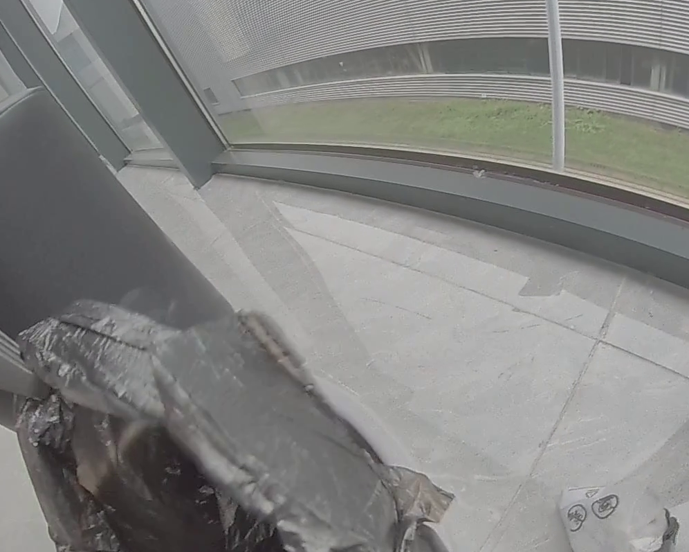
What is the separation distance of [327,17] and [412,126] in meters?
0.24

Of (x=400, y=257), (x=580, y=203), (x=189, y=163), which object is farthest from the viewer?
(x=189, y=163)

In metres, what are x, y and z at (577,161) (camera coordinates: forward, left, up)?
(0.438, -0.319, 0.173)

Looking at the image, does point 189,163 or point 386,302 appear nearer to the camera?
point 386,302

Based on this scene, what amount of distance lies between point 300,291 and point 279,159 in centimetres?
45.9

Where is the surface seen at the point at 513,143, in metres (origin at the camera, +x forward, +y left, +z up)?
(0.499, -0.247, 0.208)

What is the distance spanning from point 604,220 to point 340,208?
47.5 centimetres

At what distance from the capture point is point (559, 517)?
0.802 ft

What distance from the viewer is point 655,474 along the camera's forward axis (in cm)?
22.6

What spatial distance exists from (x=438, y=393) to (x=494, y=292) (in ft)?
0.52

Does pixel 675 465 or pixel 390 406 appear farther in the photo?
pixel 390 406

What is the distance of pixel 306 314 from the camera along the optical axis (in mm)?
557

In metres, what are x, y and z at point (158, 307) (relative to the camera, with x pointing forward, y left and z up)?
(0.375, 0.204, -0.029)

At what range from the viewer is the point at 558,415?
30.9 centimetres

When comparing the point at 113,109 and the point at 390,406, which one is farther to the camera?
the point at 113,109

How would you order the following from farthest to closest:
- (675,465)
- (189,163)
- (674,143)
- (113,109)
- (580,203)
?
1. (113,109)
2. (189,163)
3. (580,203)
4. (674,143)
5. (675,465)

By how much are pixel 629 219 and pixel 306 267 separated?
19.78 inches

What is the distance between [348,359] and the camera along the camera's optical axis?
1.530ft

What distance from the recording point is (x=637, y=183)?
0.39 metres

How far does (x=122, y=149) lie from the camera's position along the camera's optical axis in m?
2.21

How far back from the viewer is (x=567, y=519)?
0.22m

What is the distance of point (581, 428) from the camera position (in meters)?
0.29

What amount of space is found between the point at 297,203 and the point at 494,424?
0.62 metres
